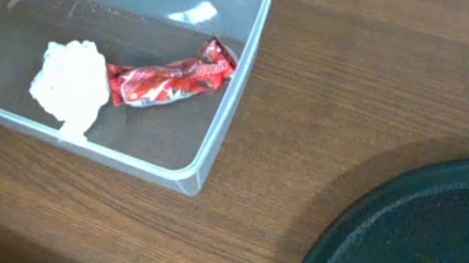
With columns numbered from the left edge, is the column shift that would bring the red wrapper to the centre positive or negative?
Answer:
Positive
If someone at the camera is told to take the rightmost of the two, which do they pick, the white tissue or the red wrapper?
Answer:
The red wrapper
To tow the white tissue closer to the centre of the photo, which side of it should the rope be tied to, left or right?
Answer:
Right
